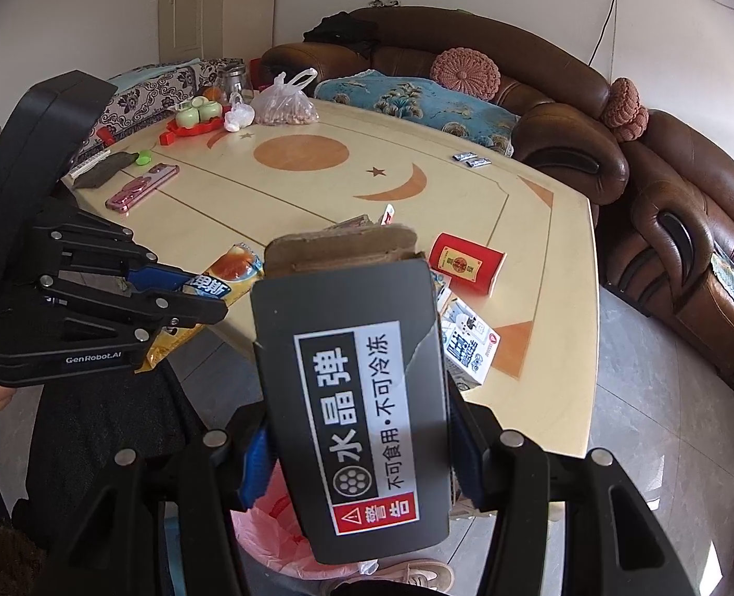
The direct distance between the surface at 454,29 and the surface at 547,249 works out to 161.1 cm.
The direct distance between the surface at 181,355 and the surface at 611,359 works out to 143.9 cm.
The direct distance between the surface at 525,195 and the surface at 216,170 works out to 64.5 cm.
